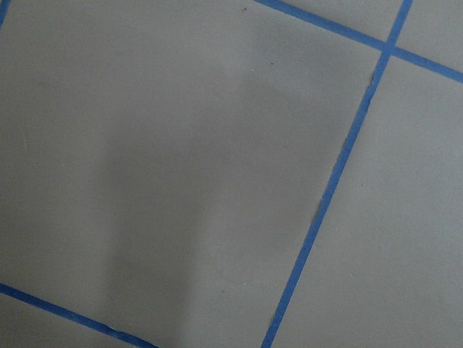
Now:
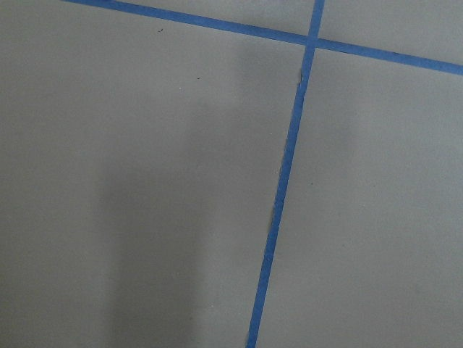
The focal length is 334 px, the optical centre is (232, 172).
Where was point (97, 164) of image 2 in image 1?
[159, 128]
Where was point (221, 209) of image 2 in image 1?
[270, 193]
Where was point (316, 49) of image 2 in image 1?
[391, 57]
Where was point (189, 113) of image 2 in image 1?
[257, 95]
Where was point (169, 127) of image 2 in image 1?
[235, 105]
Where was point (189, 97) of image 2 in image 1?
[260, 80]
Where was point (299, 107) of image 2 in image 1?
[364, 110]
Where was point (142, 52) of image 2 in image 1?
[223, 27]
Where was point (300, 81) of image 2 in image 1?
[370, 85]
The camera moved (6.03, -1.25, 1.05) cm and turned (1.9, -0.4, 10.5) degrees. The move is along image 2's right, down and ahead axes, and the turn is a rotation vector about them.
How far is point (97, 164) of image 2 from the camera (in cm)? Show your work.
Match in image 1: (159, 128)
Lens distortion: small
With the camera's turn undone = (159, 128) rotated by (-1.9, 0.4, -10.5) degrees = (156, 153)
Parallax in x = 156 - 97 = 59 px
Pixels from centre = 156 - 232 = -76 px
Depth = (focal length × move right - pixels from centre × move ahead) / parallax = (334 × 6.03 - (-76) × 1.05) / 59 = (2014.02 - (-79.8)) / 59 = 2093.82 / 59 = 35.5 cm
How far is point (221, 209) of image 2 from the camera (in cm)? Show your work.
Match in image 1: (270, 193)
Lens distortion: small
With the camera's turn undone = (270, 193) rotated by (-1.9, 0.4, -10.5) degrees = (277, 197)
Parallax in x = 277 - 221 = 56 px
Pixels from centre = 277 - 232 = 45 px
Depth = (focal length × move right - pixels from centre × move ahead) / parallax = (334 × 6.03 - 45 × 1.05) / 56 = (2014.02 - 47.25) / 56 = 1966.77 / 56 = 35.1 cm
